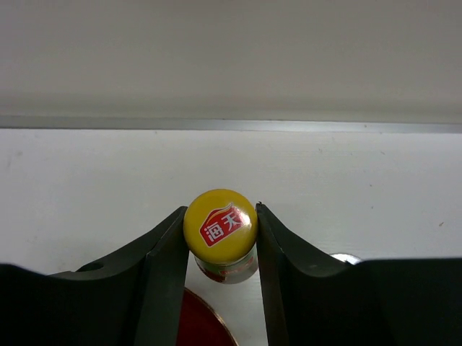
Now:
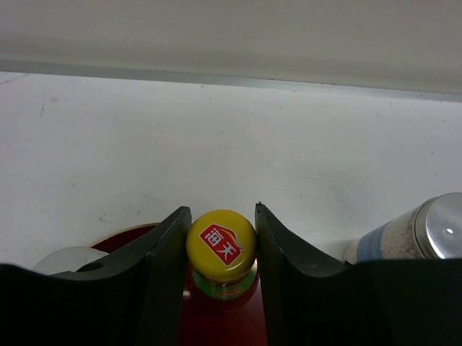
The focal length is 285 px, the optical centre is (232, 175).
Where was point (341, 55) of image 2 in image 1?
[280, 97]
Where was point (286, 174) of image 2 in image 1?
hidden
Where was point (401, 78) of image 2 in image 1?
[343, 112]
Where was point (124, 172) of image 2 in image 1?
[81, 221]
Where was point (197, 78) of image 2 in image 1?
[151, 124]
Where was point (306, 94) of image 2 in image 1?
[252, 133]
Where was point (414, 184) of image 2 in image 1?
[352, 218]
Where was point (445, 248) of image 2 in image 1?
hidden
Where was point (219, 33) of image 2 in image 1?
[164, 86]
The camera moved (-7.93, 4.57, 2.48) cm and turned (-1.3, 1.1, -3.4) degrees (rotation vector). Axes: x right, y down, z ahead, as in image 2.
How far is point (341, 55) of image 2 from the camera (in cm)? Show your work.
Same point in image 1: (280, 97)
Lens distortion: small
Corrected for the turn = (280, 97) rotated by (1.3, -1.1, 3.4) degrees = (279, 93)
Shift in x = 279 - 341 = -62 px
Pixels from centre = 279 - 232 = 47 px
Depth = (focal length × move right - pixels from centre × move ahead) / shift = (285 × (-7.93) - 47 × 2.48) / (-62) = (-2260.05 - 116.56) / (-62) = -2376.61 / (-62) = 38.3 cm
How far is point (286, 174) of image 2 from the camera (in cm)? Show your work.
Same point in image 1: hidden, so can't triangulate
Depth ≈ 35.5 cm
